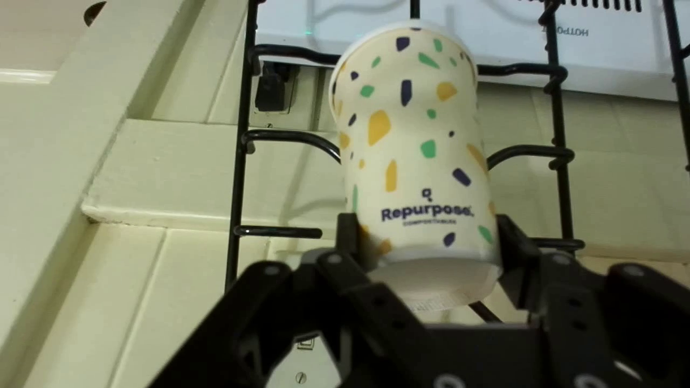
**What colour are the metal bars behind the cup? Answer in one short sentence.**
The metal bars are black.

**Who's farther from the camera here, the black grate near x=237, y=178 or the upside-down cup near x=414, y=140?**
The black grate

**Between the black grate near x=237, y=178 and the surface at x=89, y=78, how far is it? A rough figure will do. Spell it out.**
Twenty-six centimetres

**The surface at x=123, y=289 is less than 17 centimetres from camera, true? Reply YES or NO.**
NO

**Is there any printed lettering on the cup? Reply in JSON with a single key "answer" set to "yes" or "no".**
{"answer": "yes"}

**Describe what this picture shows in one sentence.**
A black gripper is at a patterned paper cup, with black metal grates and pale cream panels behind it.

